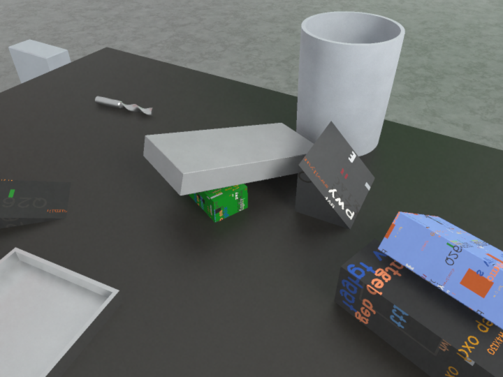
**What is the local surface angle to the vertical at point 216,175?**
~0 deg

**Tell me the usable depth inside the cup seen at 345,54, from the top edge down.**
~0.12 m

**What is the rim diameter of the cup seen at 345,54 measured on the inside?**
~0.09 m

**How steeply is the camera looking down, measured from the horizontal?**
~39 deg

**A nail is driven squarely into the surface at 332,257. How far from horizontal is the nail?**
~90 deg

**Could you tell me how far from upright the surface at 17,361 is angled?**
~90 deg

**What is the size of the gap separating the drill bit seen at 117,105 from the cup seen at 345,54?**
~0.18 m

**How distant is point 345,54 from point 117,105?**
~0.29 m

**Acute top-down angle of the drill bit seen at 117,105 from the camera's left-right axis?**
~23 deg

